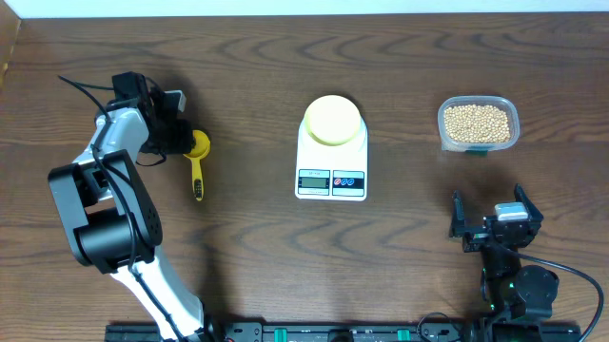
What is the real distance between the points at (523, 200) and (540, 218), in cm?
3.9
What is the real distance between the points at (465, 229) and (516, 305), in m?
0.136
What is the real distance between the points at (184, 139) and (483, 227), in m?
0.576
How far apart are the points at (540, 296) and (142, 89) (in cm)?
71.9
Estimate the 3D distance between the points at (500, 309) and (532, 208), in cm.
16.9
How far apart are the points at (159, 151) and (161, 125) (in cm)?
8.0
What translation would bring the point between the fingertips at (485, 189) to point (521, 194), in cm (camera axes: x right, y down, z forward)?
4.7, 0.7, -3.2
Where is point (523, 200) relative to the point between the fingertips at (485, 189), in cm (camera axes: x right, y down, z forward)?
4.5, 1.7, -4.2
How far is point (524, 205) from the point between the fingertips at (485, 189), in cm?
6.8
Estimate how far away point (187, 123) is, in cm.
87.2
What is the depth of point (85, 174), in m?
0.530
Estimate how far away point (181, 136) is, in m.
0.870
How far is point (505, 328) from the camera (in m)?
0.640
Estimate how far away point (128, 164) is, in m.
0.516
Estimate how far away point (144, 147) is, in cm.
88.4
